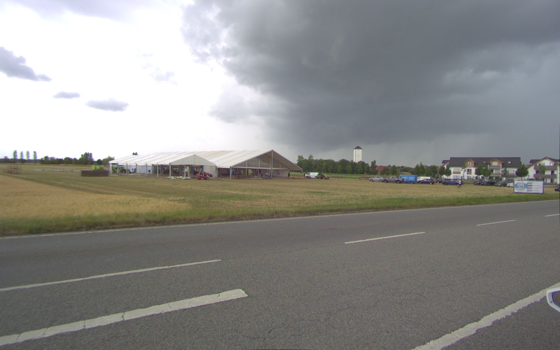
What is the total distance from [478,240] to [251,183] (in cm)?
4100

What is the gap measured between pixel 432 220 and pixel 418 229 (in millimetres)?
1913

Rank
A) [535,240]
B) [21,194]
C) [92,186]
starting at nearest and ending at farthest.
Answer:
[535,240] → [21,194] → [92,186]

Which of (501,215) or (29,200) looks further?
(29,200)

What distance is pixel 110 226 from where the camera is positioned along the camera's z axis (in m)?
7.80

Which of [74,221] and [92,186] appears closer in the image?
[74,221]

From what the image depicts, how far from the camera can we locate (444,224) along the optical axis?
9.16 metres

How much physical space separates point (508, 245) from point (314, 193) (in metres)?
24.1

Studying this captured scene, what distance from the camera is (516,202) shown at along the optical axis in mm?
18188

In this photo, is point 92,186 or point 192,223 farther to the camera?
point 92,186

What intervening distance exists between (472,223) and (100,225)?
11.3 metres

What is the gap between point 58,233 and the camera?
693 cm

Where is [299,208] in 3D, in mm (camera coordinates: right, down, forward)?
(684, 1238, 11610)

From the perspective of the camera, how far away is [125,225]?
803cm

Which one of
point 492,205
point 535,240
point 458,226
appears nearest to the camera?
point 535,240

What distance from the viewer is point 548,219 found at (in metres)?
10.6

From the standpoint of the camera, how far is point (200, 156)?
66836mm

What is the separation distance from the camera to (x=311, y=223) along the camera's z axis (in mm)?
8976

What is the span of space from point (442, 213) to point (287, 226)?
7531 millimetres

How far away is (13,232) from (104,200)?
25.1ft

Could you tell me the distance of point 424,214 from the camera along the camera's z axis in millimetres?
11579

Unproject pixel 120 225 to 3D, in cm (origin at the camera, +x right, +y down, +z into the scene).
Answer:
(-454, 130, 806)

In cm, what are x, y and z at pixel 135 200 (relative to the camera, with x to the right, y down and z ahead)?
(-741, 112, 1447)
